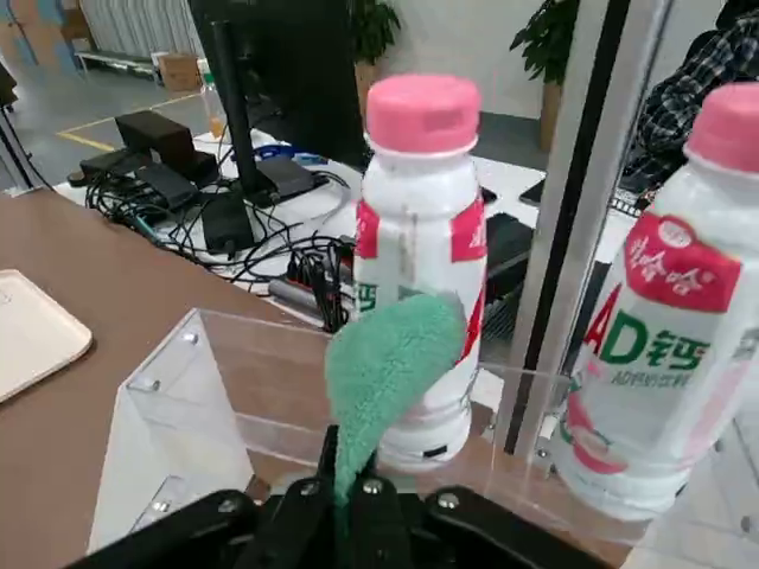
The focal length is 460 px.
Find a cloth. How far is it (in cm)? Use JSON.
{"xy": [386, 357], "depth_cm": 14.6}
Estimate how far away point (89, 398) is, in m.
0.535
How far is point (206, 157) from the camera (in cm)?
100.5
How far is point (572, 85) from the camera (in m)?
0.256
